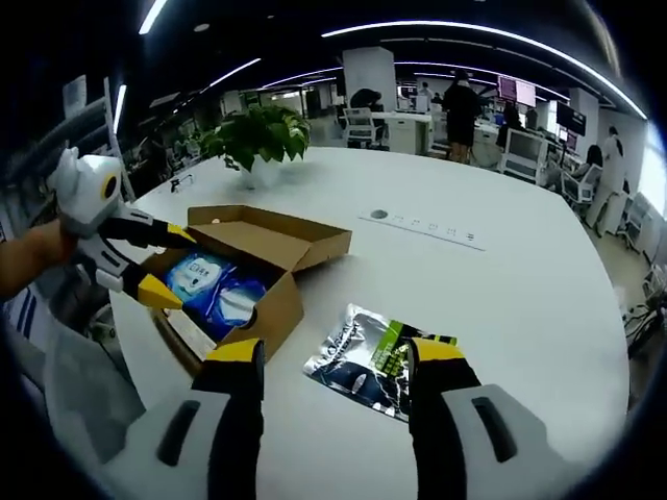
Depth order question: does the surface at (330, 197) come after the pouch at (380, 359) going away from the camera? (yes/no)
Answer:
yes
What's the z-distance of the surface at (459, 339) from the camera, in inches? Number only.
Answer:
9.4
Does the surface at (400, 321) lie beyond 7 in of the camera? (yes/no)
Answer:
yes
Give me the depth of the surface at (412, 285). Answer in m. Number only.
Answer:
0.323
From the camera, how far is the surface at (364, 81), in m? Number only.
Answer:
4.270
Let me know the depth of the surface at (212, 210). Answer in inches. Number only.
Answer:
16.9
